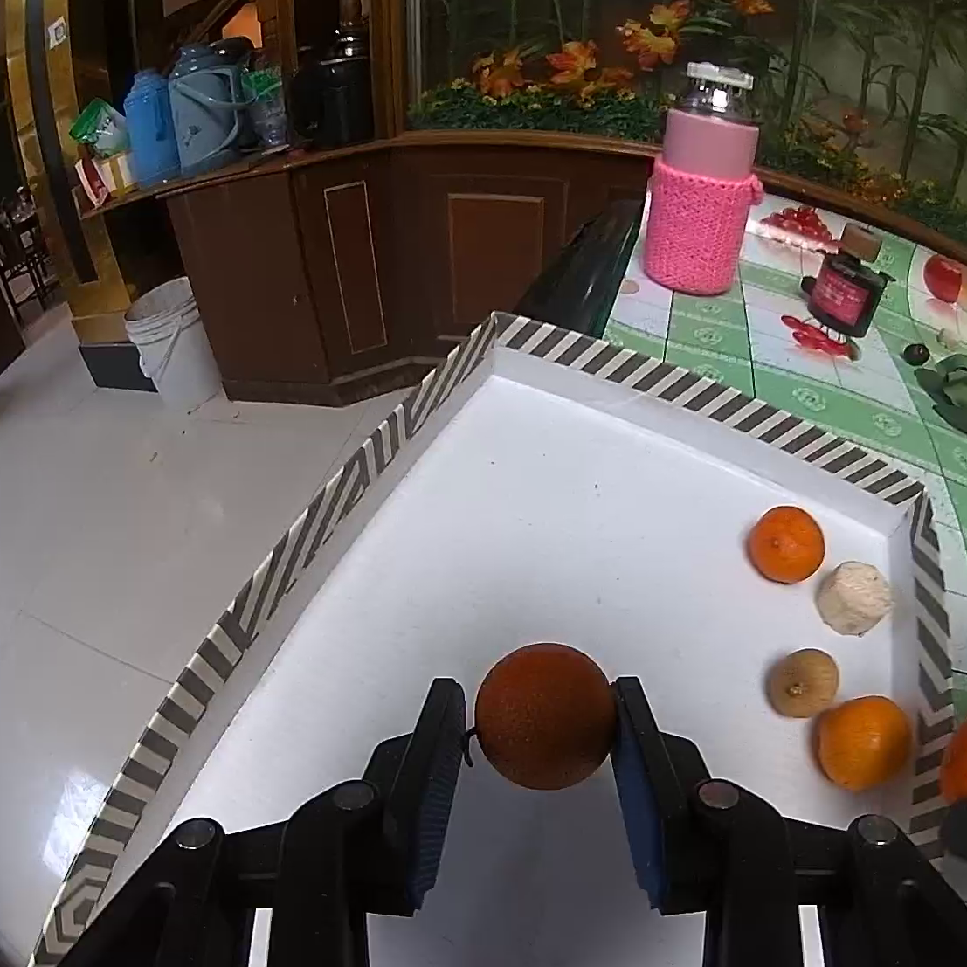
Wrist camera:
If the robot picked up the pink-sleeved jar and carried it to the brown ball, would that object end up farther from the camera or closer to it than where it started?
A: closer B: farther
A
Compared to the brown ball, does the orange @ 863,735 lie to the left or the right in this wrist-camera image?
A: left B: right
B
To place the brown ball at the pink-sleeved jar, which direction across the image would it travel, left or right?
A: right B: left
A
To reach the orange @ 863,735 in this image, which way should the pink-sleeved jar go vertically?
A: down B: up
A
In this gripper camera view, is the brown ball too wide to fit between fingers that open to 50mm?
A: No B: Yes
A
